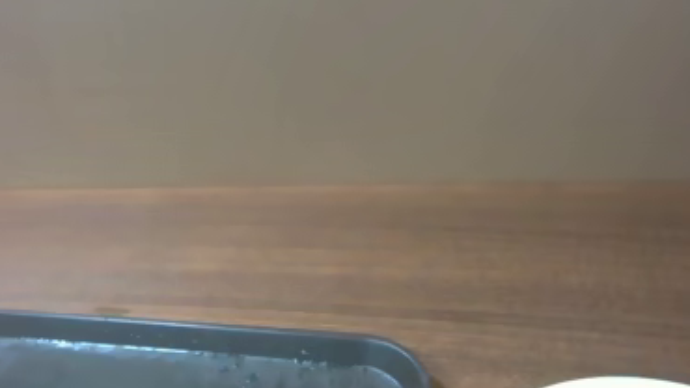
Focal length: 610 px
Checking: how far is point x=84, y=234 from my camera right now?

0.602 m

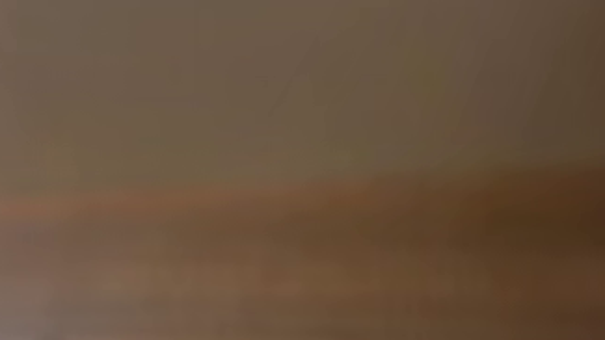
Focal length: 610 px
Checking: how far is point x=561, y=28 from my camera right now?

0.567 m

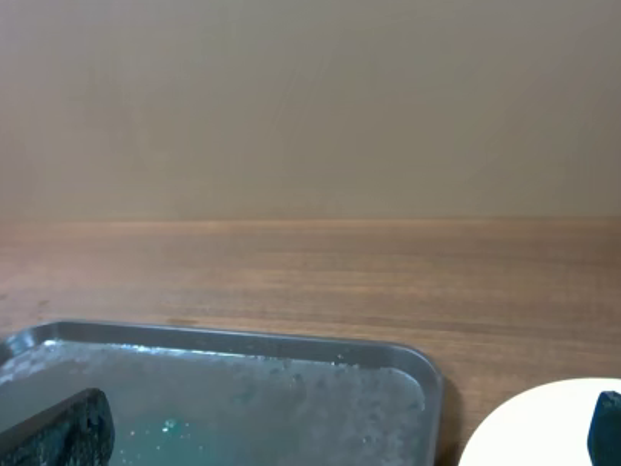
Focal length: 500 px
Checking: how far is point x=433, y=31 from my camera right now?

0.514 m

